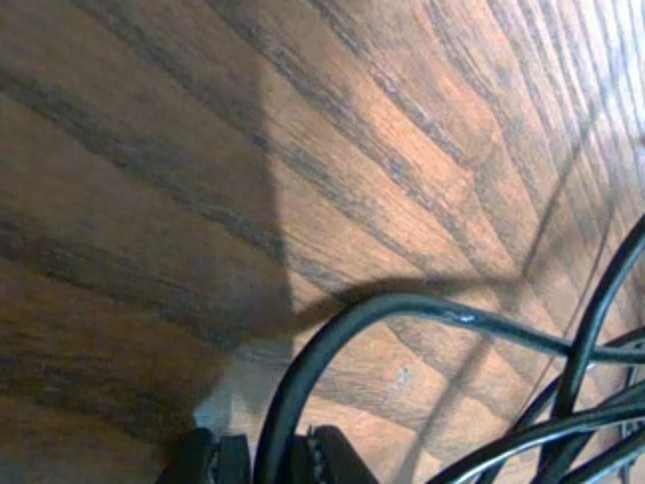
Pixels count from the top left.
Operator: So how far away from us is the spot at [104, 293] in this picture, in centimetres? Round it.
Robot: 7 centimetres
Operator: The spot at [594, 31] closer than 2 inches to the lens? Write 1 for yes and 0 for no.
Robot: 0
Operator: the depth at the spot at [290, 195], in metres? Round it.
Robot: 0.09 metres
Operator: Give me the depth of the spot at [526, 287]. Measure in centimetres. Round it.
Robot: 18 centimetres
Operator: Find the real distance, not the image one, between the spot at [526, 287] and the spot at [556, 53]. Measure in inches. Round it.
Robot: 3 inches
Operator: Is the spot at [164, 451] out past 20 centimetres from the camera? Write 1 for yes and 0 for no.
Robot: 0
